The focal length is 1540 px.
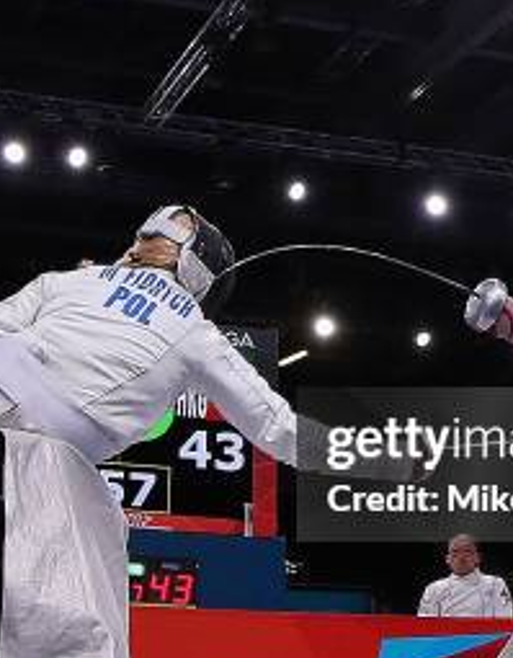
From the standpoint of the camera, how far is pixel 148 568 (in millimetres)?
8555

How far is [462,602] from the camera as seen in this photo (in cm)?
952

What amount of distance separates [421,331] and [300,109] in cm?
410

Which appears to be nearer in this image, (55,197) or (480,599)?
(480,599)

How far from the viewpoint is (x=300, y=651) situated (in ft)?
19.0

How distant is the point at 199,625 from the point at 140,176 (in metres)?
10.4

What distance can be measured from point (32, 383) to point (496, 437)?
12592mm

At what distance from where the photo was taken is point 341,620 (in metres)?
5.80

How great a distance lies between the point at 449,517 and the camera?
16022 millimetres

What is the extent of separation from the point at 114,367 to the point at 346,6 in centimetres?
933

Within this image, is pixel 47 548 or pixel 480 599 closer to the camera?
pixel 47 548

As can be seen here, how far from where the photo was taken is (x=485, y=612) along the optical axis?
31.3ft

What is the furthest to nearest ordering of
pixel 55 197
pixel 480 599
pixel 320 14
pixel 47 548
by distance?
pixel 55 197
pixel 320 14
pixel 480 599
pixel 47 548

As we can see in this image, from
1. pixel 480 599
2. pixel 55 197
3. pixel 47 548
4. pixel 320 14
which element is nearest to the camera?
pixel 47 548

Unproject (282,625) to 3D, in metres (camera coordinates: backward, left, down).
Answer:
(-5.79, -0.10, 1.09)

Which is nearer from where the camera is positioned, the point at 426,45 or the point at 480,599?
the point at 480,599

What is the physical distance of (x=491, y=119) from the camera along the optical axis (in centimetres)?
1509

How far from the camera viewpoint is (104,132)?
47.6 feet

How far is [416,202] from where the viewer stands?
52.4 ft

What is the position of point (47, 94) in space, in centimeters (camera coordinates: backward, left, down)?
(-1424, 193, -217)

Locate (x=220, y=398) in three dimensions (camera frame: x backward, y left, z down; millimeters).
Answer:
(-3970, 91, 176)

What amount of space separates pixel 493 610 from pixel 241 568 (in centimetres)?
188

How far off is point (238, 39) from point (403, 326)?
18.9ft
